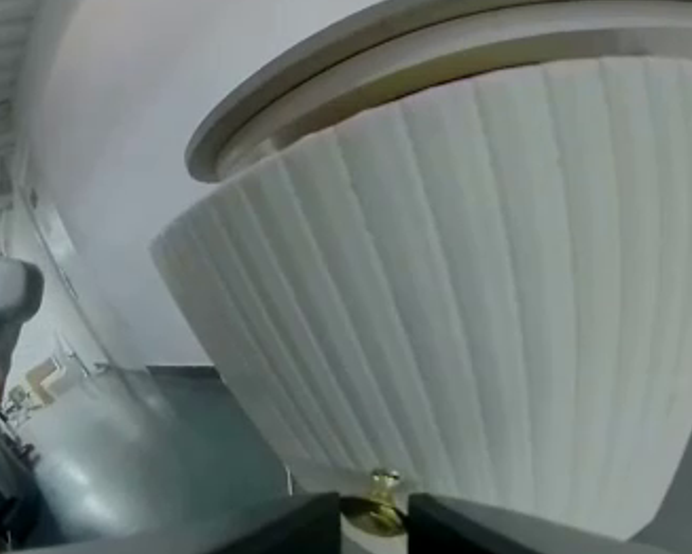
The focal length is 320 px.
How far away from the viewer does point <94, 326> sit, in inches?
96.3 in

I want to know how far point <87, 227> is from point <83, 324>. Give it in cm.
147.8 cm

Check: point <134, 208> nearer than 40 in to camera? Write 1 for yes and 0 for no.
0

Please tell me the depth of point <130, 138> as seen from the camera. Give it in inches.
47.8 in

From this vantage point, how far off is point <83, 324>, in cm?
259.8 cm

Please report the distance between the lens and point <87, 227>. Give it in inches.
67.6 in

